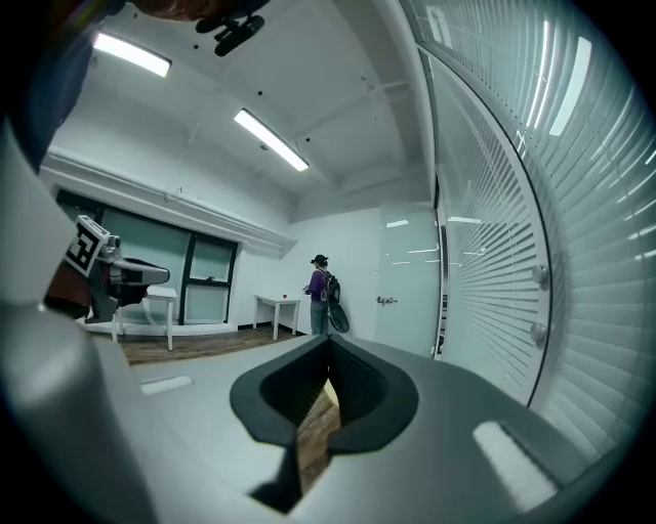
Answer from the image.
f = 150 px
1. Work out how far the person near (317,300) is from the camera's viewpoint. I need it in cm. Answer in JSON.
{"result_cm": 220.0}
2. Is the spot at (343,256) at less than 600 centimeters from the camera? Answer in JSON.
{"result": true}
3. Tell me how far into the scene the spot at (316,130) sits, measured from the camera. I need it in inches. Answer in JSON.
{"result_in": 79.2}
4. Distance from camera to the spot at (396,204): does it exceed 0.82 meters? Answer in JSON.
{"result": true}
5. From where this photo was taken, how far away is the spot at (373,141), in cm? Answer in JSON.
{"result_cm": 216.1}
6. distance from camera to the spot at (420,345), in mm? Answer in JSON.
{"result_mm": 1698}
